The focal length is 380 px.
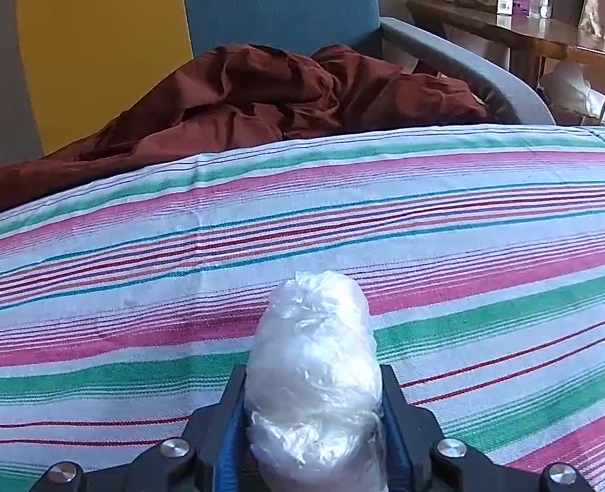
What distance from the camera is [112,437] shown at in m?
0.112

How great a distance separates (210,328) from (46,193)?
0.710ft

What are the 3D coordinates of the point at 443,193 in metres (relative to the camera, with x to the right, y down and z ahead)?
(0.077, -0.030, 0.199)

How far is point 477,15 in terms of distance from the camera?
2.208ft

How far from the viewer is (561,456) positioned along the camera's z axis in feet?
0.295

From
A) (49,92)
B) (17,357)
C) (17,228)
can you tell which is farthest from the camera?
(49,92)

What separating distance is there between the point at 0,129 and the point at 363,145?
0.850m

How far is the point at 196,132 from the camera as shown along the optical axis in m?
0.334

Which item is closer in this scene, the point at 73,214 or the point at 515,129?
the point at 73,214

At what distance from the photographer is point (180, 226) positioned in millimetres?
196

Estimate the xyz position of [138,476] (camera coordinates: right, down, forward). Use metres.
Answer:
(-0.034, 0.046, 0.062)

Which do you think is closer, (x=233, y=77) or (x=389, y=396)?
(x=389, y=396)

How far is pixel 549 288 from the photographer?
0.144 metres

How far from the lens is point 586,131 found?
0.865 ft

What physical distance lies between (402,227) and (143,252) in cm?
13.1

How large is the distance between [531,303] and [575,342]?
26 millimetres

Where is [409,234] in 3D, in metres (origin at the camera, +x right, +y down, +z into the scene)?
(0.051, -0.006, 0.176)

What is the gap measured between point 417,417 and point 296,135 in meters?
0.347

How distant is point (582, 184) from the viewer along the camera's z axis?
20.1 cm

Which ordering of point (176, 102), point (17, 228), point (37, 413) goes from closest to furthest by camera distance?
point (37, 413), point (17, 228), point (176, 102)

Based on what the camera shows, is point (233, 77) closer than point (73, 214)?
No

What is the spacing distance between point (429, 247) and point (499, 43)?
2.068ft

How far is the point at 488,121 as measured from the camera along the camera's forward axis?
370 millimetres
